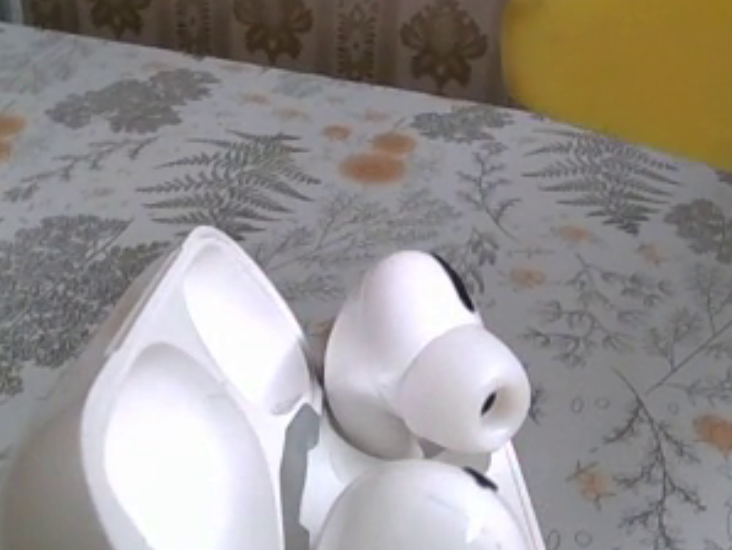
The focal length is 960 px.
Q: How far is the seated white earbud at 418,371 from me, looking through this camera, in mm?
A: 90 mm
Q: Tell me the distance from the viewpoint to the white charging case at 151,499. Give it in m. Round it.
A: 0.06 m
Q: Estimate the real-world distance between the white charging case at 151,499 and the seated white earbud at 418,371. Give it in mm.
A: 35 mm
